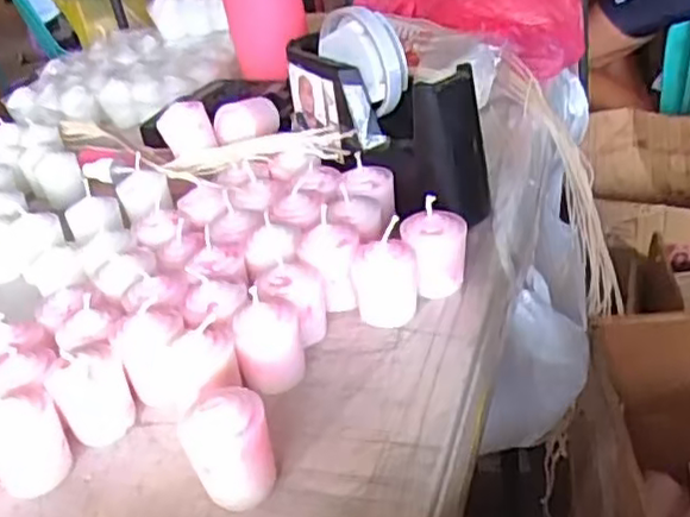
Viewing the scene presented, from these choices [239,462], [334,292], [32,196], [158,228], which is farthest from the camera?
[32,196]

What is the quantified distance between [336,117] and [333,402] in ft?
0.797

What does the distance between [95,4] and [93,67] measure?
4.581ft

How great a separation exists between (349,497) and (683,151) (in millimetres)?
1269

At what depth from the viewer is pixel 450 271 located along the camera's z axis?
46.5 centimetres

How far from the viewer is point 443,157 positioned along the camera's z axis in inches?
19.55

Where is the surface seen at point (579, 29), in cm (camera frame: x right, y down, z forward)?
(21.7, -21.3, 73.8)

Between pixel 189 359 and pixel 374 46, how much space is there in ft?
0.855

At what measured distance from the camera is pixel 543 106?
2.197ft

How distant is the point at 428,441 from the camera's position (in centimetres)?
37.7

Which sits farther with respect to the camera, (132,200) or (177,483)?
(132,200)

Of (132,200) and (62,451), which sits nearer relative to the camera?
(62,451)

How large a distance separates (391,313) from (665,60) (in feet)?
4.690

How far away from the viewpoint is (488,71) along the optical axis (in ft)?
2.144

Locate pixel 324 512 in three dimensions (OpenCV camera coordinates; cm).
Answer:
(-0.9, 11.2, 34.8)

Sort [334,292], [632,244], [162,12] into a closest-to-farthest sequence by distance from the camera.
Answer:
[334,292], [162,12], [632,244]

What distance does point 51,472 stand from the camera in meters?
0.391

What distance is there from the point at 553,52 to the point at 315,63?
0.844 feet

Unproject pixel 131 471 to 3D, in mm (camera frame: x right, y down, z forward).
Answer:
(-106, 106, 390)

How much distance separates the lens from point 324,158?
57.1 cm

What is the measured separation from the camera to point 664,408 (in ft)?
2.472

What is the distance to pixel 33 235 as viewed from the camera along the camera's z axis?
23.03 inches

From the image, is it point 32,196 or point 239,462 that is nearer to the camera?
point 239,462
